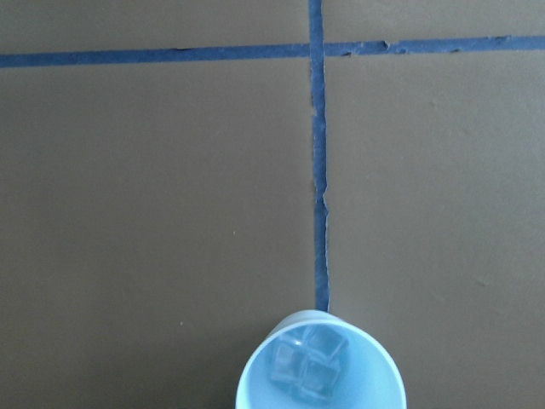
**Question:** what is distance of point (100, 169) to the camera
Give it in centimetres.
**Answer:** roughly 27.6 centimetres

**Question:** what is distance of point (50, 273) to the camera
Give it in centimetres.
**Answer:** roughly 27.1 centimetres

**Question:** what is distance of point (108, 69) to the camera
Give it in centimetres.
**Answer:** roughly 28.2 centimetres

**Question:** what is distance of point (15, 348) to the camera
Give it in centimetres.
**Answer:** roughly 26.8 centimetres

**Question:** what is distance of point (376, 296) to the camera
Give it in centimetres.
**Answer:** roughly 26.5 centimetres

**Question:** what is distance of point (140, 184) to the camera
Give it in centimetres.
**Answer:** roughly 27.5 centimetres

